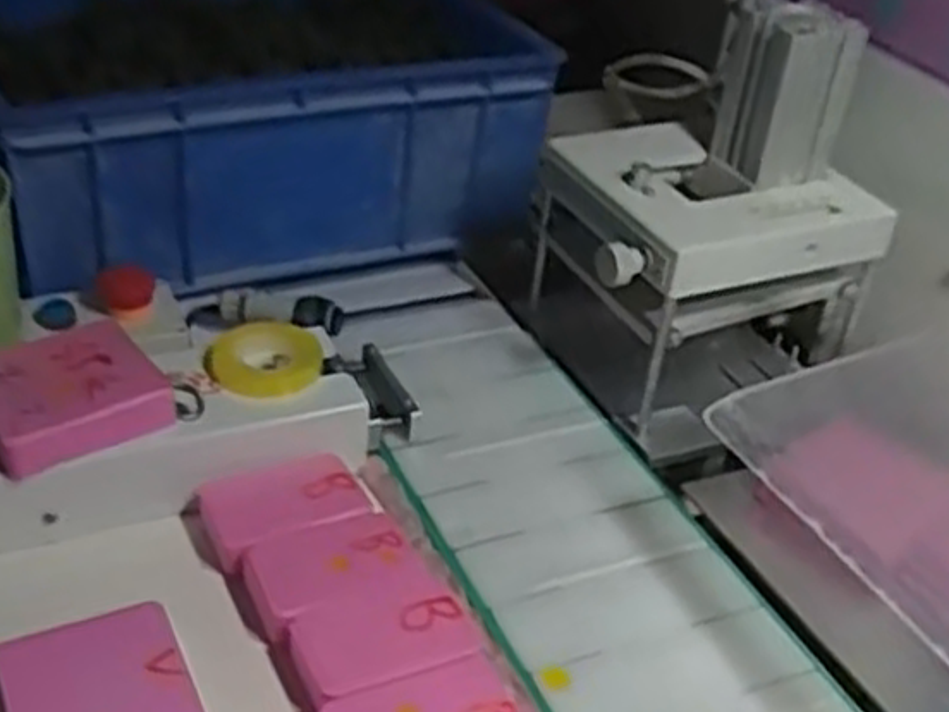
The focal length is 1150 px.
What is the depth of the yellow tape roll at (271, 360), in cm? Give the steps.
Endpoints: (204, 359), (323, 359)
Actual size ≈ 5.8 cm
Size in pixels = 323 - 204 = 119 px
Distance = focal length * actual size / size in pixels = 1150 * 5.8 / 119 = 56.1 cm
